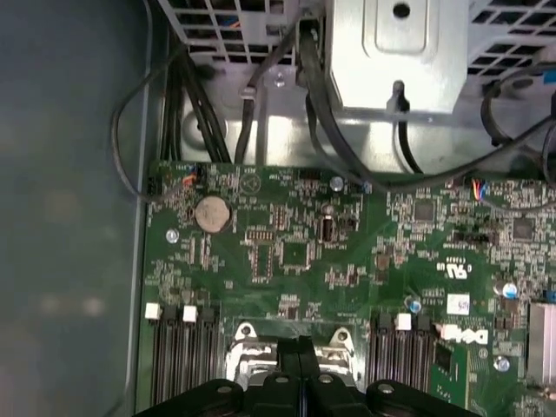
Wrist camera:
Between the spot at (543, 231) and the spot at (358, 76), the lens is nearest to the spot at (358, 76).
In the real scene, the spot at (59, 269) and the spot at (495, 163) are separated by 237 millimeters, point to point.
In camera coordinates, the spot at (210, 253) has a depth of 202 millimeters.
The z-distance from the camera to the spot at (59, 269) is 129 millimeters.
